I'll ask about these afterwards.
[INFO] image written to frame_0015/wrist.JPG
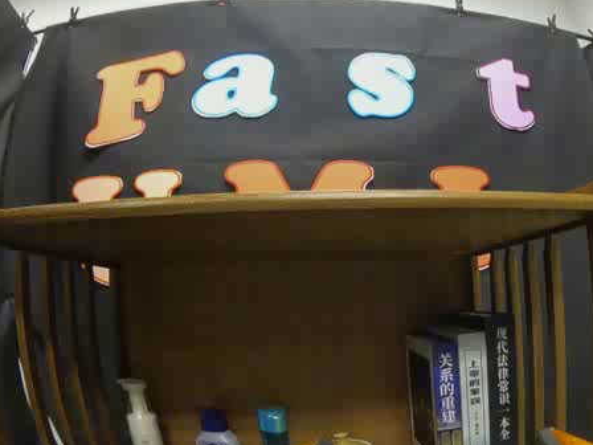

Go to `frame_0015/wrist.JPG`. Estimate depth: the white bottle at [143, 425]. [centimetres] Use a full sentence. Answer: The distance between the lens and the white bottle at [143, 425] is 51.2 centimeters.
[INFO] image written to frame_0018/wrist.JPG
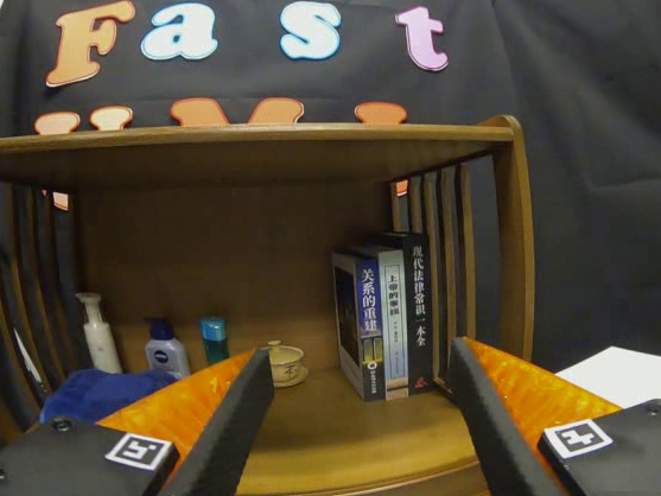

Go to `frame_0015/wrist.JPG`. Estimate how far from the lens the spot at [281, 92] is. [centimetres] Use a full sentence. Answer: Measured from the camera, the spot at [281, 92] is 115.2 centimeters away.
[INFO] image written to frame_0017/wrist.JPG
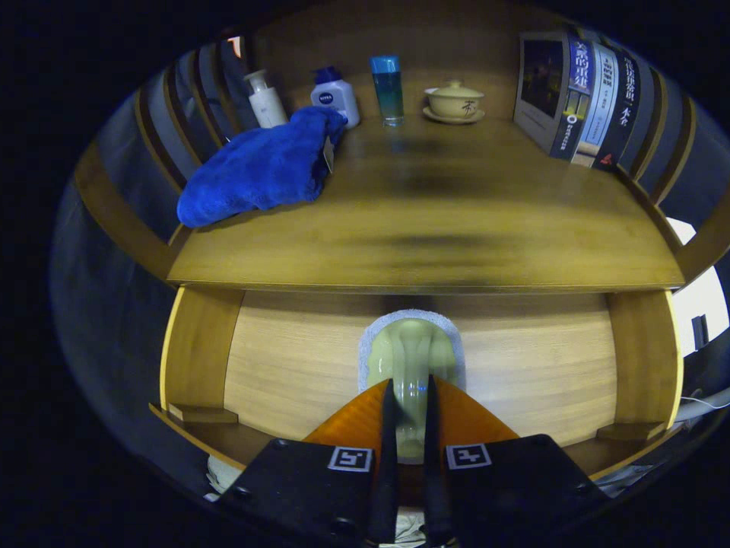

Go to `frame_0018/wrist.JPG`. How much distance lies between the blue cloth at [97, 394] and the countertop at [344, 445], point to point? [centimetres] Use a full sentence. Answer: Measured in 3D, the distance from the blue cloth at [97, 394] to the countertop at [344, 445] is 31.1 centimeters.
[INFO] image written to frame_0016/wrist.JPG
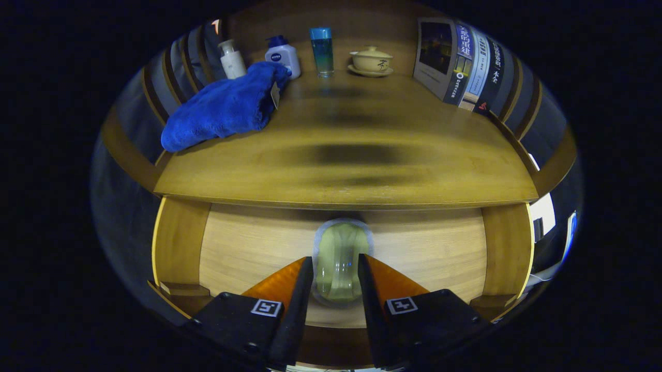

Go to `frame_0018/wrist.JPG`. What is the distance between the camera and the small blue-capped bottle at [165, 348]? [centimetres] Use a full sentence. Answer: Along the camera's viewing axis, the small blue-capped bottle at [165, 348] is 53.4 centimeters out.
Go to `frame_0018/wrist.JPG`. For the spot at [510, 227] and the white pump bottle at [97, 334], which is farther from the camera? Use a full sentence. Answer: As for the spot at [510, 227] and the white pump bottle at [97, 334], the farther away is the white pump bottle at [97, 334].
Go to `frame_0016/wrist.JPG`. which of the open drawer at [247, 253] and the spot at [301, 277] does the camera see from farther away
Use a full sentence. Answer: Out of the open drawer at [247, 253] and the spot at [301, 277], the one further from the camera is the open drawer at [247, 253].
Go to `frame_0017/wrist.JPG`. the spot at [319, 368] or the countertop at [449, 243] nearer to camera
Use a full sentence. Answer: Between the spot at [319, 368] and the countertop at [449, 243], the one closer to the camera is the countertop at [449, 243].
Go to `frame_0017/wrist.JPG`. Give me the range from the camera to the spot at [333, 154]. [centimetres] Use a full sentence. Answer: The spot at [333, 154] appears at a camera distance of 26.8 centimeters.
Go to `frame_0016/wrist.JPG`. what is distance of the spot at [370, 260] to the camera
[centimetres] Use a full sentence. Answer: The spot at [370, 260] is at a depth of 13.1 centimeters.
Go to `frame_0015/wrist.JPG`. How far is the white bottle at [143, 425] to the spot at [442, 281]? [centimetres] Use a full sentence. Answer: A string stretched from the white bottle at [143, 425] to the spot at [442, 281] would measure 50.8 centimeters.
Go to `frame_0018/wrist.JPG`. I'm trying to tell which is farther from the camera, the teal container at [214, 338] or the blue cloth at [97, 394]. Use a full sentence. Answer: Out of the teal container at [214, 338] and the blue cloth at [97, 394], the one further from the camera is the teal container.
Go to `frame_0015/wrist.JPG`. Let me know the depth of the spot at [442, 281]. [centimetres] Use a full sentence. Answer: The depth of the spot at [442, 281] is 62.4 centimeters.
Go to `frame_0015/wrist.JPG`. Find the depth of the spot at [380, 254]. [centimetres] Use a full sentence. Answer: The depth of the spot at [380, 254] is 58.8 centimeters.
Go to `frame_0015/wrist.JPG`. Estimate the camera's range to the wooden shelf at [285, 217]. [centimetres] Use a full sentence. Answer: Along the camera's viewing axis, the wooden shelf at [285, 217] is 31.2 centimeters out.
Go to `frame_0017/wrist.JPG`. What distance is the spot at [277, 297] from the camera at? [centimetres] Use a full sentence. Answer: From the lens, the spot at [277, 297] is about 30.8 centimeters away.
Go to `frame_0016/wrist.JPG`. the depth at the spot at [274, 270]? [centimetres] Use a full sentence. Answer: The camera is separated from the spot at [274, 270] by 19.4 centimeters.
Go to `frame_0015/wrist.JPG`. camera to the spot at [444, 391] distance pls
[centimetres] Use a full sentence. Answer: The camera's distance to the spot at [444, 391] comes out to 42.6 centimeters.
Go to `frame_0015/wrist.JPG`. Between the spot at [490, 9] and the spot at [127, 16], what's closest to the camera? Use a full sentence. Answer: Of the spot at [490, 9] and the spot at [127, 16], the camera is closer to the spot at [127, 16].
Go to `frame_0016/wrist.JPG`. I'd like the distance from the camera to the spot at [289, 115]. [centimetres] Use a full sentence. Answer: Looking through the camera, the spot at [289, 115] is about 17.7 centimeters away.
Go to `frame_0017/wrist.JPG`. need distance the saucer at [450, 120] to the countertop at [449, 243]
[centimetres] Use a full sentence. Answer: The distance from the saucer at [450, 120] to the countertop at [449, 243] is 23.4 centimeters.
